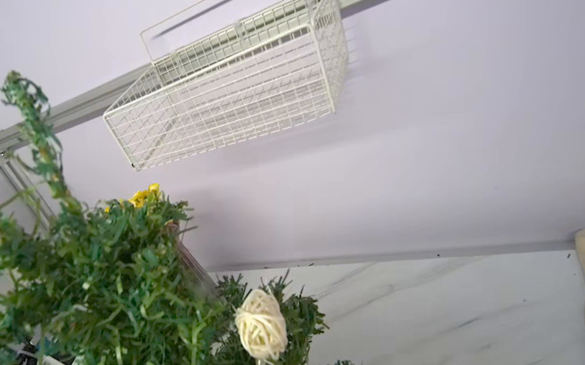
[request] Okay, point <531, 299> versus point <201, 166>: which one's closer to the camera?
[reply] Point <531, 299> is nearer.
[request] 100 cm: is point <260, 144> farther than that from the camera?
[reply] No.
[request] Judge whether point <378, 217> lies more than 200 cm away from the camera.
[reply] No.
